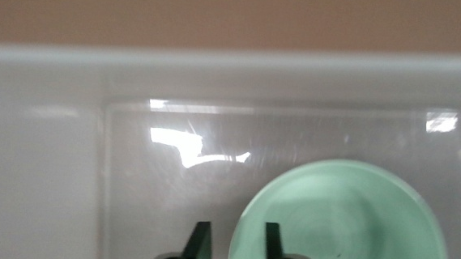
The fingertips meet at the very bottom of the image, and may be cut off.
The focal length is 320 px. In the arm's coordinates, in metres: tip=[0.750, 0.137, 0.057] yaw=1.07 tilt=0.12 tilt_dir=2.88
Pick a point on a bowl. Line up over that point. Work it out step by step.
Bowl: pixel (350, 235)
Where the gripper would land: (239, 241)
Gap right in the picture ≈ 0.076 m
Gap up in the picture ≈ -0.010 m
Picture right, in the arm's axes = (cos(yaw), sin(yaw)) = (cos(1.07), sin(1.07)) = (0.480, 0.877)
Picture up, in the arm's axes = (-sin(yaw), cos(yaw)) = (-0.877, 0.480)
Move = gap right × picture right + gap up × picture up = 0.076 × (0.480, 0.877) + (-0.010) × (-0.877, 0.480) = (0.045, 0.062) m
Goal = tip + move = (0.750, 0.137) + (0.045, 0.062) = (0.795, 0.199) m
Distance to move = √(0.045² + 0.062²) = 0.077 m
Lined up to begin with (within 0.02 m)? 0.077 ≥ 0.02, so no
